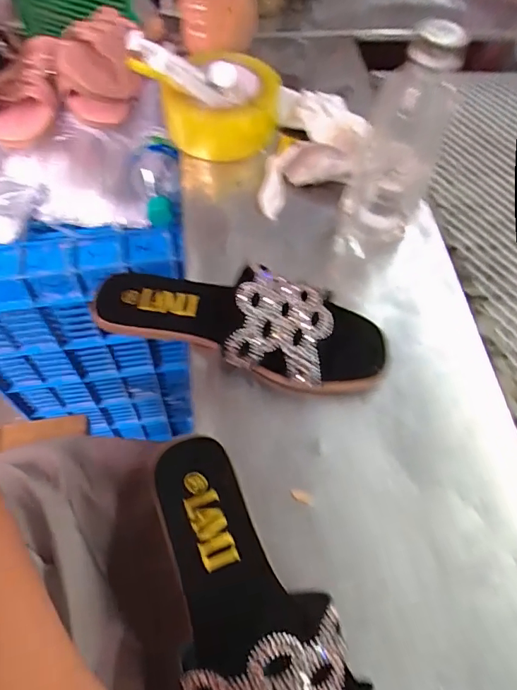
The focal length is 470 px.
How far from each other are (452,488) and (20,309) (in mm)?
520

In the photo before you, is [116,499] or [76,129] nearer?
[116,499]

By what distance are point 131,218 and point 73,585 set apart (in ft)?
1.306

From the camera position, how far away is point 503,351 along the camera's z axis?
0.425 metres

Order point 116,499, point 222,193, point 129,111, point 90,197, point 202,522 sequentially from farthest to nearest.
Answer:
point 129,111 → point 90,197 → point 222,193 → point 116,499 → point 202,522

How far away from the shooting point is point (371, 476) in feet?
1.107

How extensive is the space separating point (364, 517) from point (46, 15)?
71.32 inches

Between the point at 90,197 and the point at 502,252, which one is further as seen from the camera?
the point at 90,197

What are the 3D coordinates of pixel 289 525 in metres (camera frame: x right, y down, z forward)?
(0.021, 0.122, 0.317)

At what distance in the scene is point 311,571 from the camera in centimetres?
29.9

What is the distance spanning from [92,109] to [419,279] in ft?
1.569

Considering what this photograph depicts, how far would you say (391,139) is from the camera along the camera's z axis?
0.396 m

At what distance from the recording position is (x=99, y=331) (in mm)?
667

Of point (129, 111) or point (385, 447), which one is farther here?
point (129, 111)

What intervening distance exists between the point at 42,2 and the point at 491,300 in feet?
5.463

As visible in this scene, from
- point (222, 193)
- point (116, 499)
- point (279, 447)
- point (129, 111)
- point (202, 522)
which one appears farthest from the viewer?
point (129, 111)

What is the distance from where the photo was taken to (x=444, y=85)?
33.8 centimetres

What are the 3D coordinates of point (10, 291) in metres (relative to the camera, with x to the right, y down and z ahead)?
(-0.294, -0.063, 0.556)

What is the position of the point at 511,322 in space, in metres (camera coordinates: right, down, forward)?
(0.240, -0.021, 0.443)

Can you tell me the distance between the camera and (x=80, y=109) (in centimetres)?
61.6

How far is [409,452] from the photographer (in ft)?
1.131

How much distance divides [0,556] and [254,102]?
43.6 cm

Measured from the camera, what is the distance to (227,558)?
0.292 m
